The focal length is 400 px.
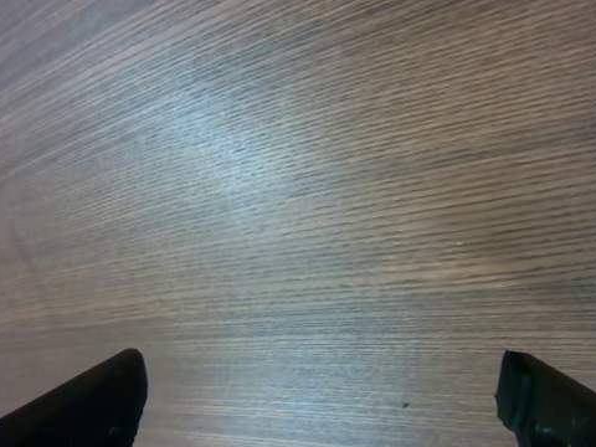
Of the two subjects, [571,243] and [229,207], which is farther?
[229,207]

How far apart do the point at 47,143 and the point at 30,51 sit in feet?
0.163

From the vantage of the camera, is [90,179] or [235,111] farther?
[90,179]

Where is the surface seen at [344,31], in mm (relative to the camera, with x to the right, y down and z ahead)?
(18, -75, 155)

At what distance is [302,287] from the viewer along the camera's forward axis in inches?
7.66

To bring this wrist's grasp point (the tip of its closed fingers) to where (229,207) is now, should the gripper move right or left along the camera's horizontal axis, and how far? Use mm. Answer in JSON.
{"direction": "left", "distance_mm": 40}

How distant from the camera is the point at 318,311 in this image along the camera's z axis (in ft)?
0.637

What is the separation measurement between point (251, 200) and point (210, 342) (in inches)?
3.55

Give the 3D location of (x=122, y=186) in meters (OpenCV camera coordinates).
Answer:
(-0.096, -0.020, 0.227)

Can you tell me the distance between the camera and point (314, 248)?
18.6cm

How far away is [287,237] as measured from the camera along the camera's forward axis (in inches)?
7.51

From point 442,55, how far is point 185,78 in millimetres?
116

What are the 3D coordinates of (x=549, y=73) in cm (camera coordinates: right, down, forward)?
(8.5, -5.1, 12.9)

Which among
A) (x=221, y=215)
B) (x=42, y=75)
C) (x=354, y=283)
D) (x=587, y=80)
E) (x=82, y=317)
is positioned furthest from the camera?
(x=82, y=317)

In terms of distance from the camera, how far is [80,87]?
22.2cm

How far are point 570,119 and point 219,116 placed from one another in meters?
0.143

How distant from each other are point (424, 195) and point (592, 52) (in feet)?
0.238

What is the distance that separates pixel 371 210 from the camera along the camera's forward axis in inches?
6.66

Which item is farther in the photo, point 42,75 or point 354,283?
point 42,75

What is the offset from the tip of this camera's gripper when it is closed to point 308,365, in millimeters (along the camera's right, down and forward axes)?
(-1, 38, 111)

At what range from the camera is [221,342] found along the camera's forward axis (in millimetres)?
227

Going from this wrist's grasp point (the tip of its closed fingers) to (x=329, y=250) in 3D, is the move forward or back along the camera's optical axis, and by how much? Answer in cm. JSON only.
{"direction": "forward", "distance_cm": 8.8}

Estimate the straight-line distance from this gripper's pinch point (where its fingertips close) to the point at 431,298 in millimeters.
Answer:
89

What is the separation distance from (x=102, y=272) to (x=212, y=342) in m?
0.084

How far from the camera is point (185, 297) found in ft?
0.753

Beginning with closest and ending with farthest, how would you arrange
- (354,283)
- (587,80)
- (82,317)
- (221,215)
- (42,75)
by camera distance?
(587,80)
(354,283)
(221,215)
(42,75)
(82,317)

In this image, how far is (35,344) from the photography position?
307 millimetres
